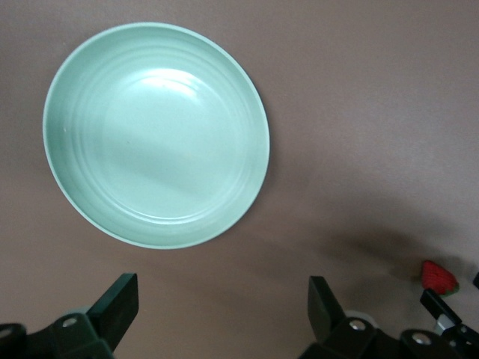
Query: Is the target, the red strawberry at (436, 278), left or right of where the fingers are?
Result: right
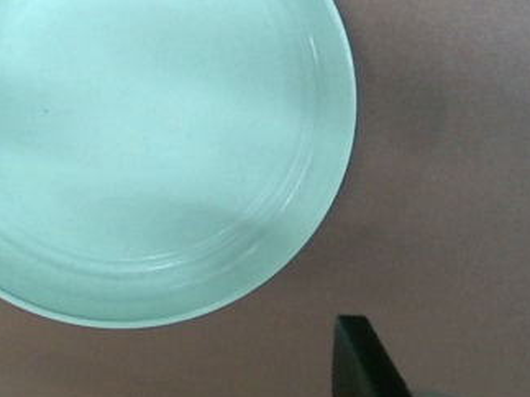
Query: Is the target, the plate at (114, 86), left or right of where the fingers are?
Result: left
